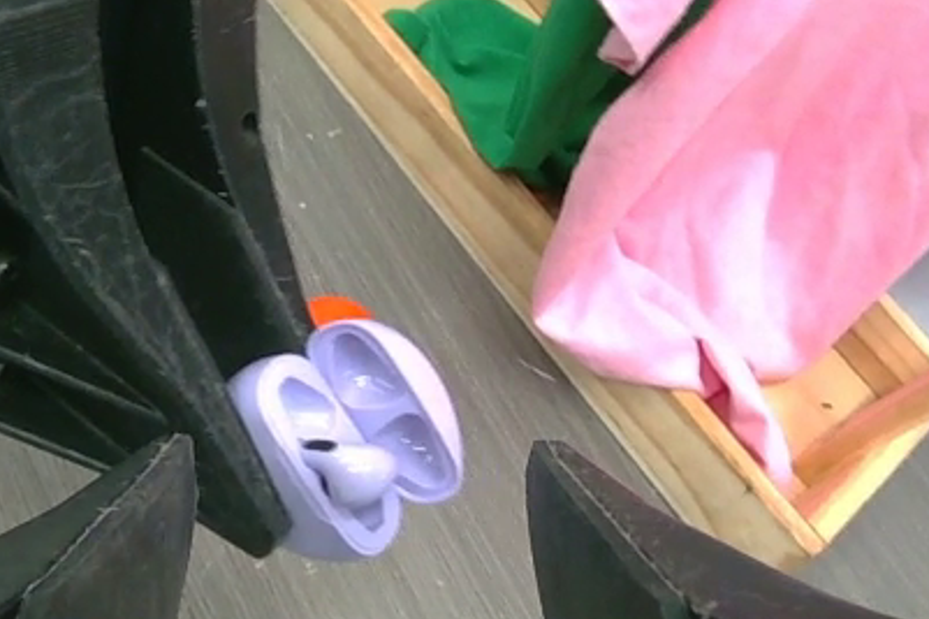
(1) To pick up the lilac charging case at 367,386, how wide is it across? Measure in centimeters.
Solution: about 4.2 centimeters
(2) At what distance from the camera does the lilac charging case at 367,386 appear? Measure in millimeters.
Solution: about 199 millimeters
